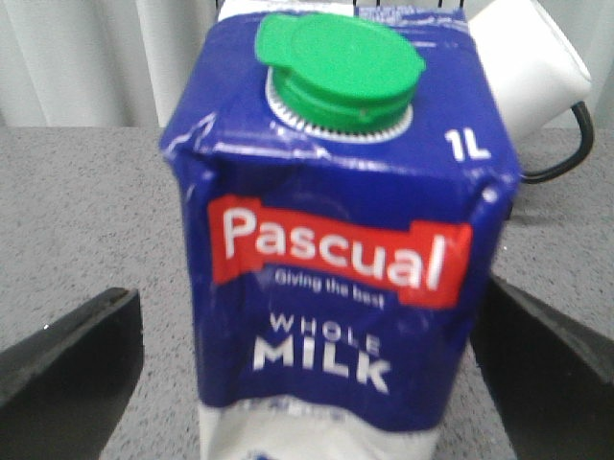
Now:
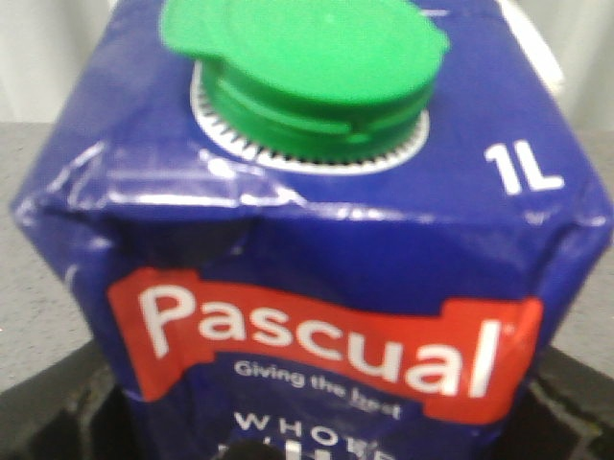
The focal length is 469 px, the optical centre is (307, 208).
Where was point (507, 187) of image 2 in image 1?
moved
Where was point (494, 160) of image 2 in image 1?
moved
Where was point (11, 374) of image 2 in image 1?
hidden
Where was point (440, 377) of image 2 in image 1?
moved
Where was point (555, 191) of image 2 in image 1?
moved
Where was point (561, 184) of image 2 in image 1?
moved
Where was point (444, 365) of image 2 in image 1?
moved
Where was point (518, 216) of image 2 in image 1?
moved
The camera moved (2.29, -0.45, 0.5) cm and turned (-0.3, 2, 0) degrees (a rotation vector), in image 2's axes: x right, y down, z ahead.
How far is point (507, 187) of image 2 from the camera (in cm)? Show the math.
In image 1: it moved, so can't triangulate
Depth by eye ≈ 5.1 cm
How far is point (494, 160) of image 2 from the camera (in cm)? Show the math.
In image 1: it moved, so can't triangulate
Depth by eye ≈ 5.3 cm
